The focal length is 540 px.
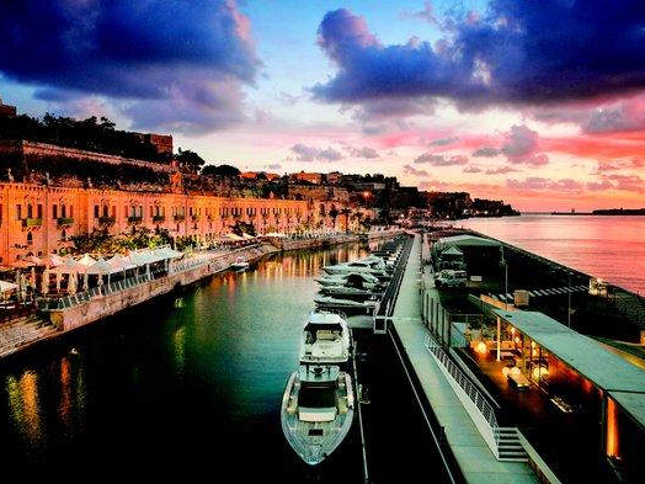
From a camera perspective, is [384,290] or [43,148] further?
[43,148]

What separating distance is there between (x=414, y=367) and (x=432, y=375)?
4.33 ft

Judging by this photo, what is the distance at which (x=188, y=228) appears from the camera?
79386 mm

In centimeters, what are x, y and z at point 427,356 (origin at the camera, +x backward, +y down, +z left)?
(-2583, 547, -503)

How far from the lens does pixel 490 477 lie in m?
14.6

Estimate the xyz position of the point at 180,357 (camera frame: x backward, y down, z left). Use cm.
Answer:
(-3038, 654, 803)

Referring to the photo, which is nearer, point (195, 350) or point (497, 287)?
point (195, 350)

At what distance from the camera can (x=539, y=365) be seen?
57.9 ft

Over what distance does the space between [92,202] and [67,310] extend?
25737 mm

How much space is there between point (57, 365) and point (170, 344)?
6.91 m

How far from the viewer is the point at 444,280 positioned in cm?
4932

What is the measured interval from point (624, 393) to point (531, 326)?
6291 mm

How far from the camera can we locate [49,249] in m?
47.4

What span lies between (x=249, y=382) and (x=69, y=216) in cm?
3386

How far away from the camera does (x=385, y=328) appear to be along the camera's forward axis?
33.0 meters

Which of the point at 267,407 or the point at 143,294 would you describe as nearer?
the point at 267,407

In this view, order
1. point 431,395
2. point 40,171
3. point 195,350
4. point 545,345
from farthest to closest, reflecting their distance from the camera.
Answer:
point 40,171 → point 195,350 → point 431,395 → point 545,345

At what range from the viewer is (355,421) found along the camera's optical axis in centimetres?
2009

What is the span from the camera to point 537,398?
55.8ft

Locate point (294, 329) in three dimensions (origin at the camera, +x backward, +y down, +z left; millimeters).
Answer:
(-37327, 6054, 1917)

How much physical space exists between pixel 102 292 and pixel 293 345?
15309 millimetres

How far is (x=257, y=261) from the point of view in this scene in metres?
78.9

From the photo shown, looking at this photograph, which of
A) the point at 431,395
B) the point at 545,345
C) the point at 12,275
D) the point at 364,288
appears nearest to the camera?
the point at 545,345
